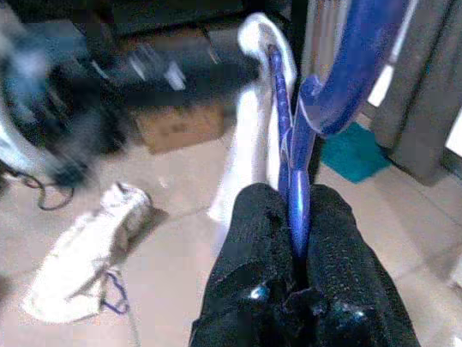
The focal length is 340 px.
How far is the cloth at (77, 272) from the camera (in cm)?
102.0
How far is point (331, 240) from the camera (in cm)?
6.9
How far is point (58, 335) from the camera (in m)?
0.91
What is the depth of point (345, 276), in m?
0.06
